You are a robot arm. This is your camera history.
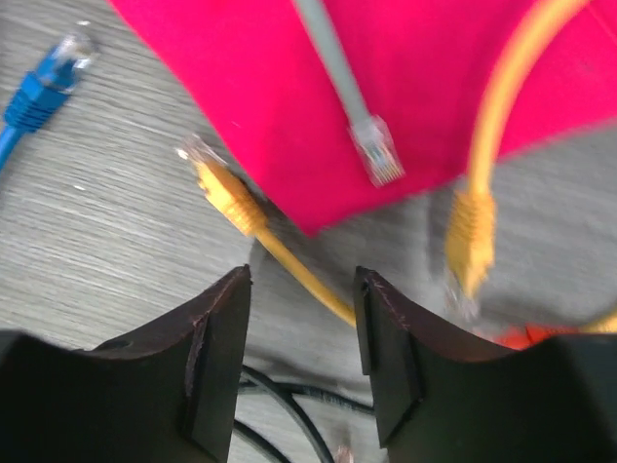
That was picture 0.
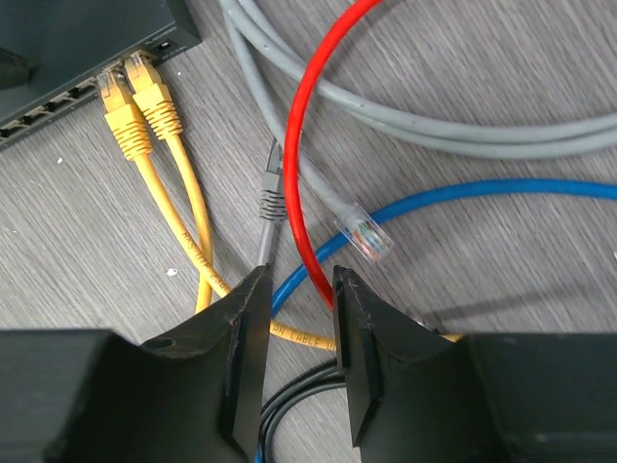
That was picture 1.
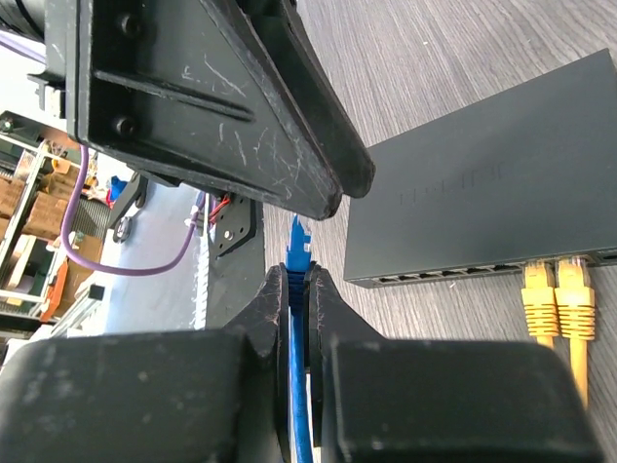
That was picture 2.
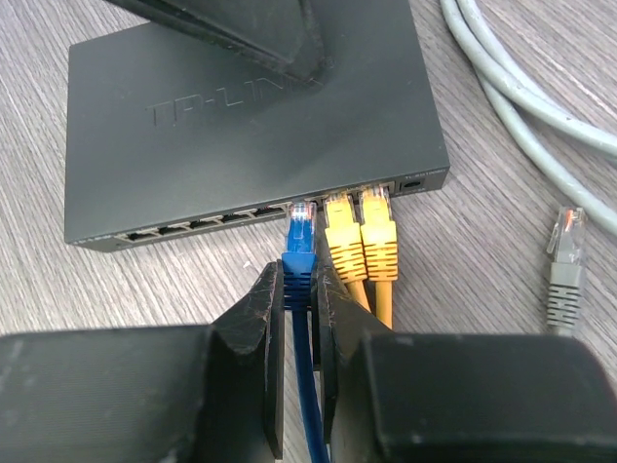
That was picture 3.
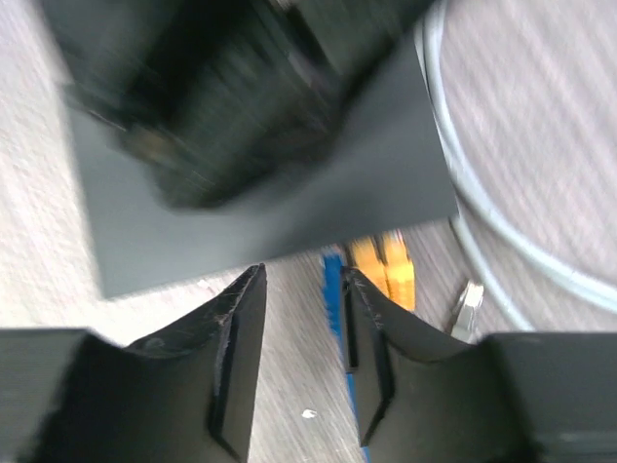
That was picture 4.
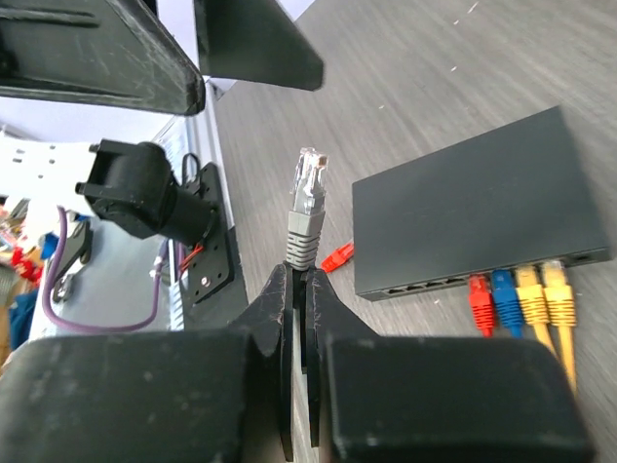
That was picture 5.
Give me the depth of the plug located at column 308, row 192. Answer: I'd estimate 0.136 m.
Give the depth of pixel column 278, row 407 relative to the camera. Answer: Roughly 0.068 m.
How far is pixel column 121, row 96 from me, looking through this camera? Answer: The depth is 0.121 m.
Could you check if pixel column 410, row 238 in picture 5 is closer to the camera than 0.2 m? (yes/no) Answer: No.
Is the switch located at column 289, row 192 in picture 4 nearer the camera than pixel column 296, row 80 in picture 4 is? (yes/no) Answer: No.
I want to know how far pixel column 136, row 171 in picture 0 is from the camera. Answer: I'd estimate 0.157 m.
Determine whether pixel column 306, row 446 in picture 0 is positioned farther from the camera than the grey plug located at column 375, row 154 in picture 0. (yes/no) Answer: Yes.
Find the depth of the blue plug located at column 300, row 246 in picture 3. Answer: Close to 0.145 m.
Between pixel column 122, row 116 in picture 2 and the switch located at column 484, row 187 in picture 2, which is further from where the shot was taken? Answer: That's the switch located at column 484, row 187 in picture 2.
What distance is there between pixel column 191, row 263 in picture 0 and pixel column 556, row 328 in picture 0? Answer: About 0.152 m, straight-line.
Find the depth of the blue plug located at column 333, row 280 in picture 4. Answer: Roughly 0.172 m from the viewpoint.
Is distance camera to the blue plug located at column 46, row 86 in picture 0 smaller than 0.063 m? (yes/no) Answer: No.
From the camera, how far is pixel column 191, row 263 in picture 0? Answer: Pixel column 191, row 263 in picture 0 sits about 0.163 m away.
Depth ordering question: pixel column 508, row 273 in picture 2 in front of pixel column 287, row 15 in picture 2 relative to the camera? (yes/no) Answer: No.
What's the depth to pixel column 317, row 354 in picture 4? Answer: Roughly 0.183 m.
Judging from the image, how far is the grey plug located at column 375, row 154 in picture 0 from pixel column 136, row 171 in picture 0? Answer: They're about 0.097 m apart.
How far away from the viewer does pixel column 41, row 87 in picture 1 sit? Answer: The depth is 0.160 m.
